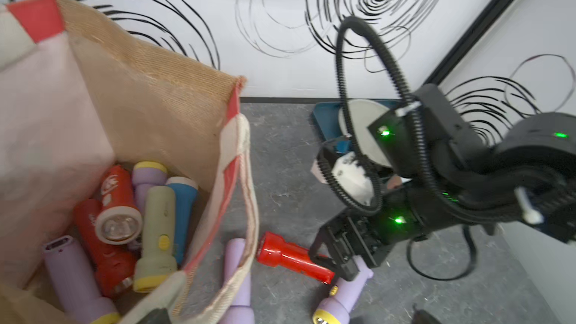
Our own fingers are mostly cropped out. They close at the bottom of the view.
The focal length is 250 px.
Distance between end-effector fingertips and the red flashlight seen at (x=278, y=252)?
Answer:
Close to 0.276 meters.
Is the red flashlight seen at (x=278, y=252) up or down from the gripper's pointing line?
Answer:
The gripper should go down.
